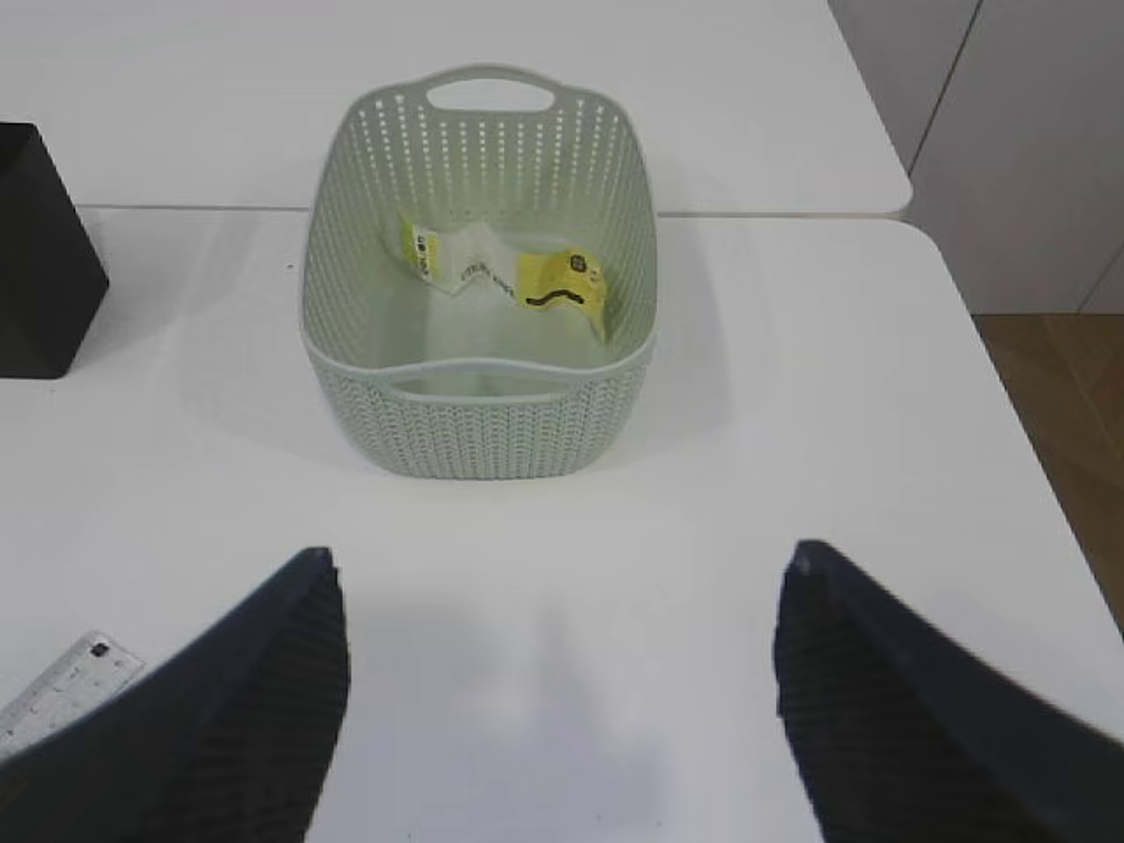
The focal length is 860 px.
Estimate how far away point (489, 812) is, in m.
0.32
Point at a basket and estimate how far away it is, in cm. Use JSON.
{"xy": [483, 404], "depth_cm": 34.8}
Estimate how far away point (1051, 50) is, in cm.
110.9
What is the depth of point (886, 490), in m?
0.41
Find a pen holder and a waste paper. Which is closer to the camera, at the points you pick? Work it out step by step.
Pen holder: at (44, 246), depth: about 41.7 cm
Waste paper: at (562, 287), depth: about 47.6 cm
Depths: 41.7 < 47.6
Answer: pen holder
